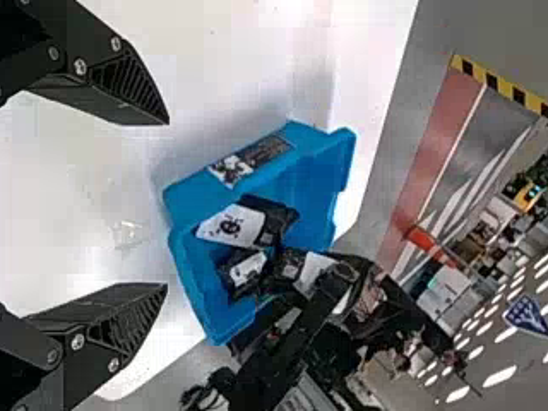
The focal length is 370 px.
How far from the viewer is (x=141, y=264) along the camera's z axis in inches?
17.55

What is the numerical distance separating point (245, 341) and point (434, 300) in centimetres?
728.9

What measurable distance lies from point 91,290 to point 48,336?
0.328 m

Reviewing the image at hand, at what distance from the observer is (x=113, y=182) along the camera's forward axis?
342 millimetres

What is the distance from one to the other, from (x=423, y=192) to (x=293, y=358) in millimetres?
4225

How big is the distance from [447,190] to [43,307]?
5.187 m

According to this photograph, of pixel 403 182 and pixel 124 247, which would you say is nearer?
pixel 124 247

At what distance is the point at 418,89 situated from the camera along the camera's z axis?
2436mm

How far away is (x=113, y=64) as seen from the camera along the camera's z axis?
145 millimetres

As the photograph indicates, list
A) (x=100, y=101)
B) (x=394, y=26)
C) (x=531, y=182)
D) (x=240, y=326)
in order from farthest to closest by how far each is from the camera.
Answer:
(x=531, y=182), (x=240, y=326), (x=394, y=26), (x=100, y=101)

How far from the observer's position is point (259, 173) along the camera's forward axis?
1.201ft

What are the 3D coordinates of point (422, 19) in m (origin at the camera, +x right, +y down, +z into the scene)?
(0.787, -0.988, 1.910)

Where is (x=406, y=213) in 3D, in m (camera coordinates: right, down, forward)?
(1.589, 0.092, 4.349)

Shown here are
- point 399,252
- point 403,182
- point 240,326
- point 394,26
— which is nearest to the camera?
point 394,26

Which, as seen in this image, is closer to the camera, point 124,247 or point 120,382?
point 124,247

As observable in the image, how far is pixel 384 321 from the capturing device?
4123 millimetres

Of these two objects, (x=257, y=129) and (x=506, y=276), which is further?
(x=506, y=276)

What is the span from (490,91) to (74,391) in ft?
13.388

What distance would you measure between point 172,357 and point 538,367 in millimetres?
6182

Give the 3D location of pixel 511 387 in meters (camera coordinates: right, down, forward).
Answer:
(3.448, 2.658, 5.168)

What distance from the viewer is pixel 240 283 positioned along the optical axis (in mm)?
545

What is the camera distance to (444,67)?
2459mm

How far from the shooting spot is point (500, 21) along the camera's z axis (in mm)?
2052
